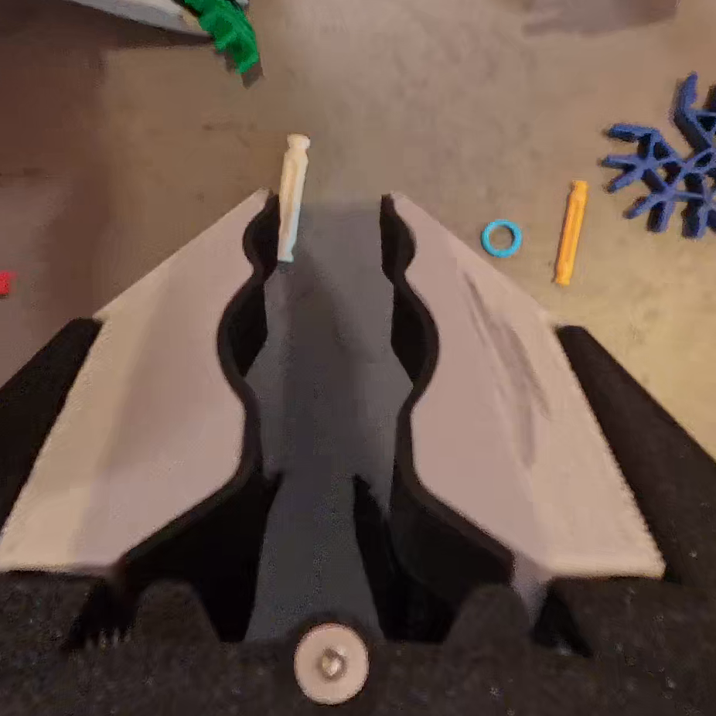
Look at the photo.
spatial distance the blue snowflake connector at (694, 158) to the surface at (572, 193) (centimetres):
3
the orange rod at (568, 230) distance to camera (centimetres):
15
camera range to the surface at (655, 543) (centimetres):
7
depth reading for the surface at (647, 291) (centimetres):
15
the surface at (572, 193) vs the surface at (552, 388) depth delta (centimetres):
6
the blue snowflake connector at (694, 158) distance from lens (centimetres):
14
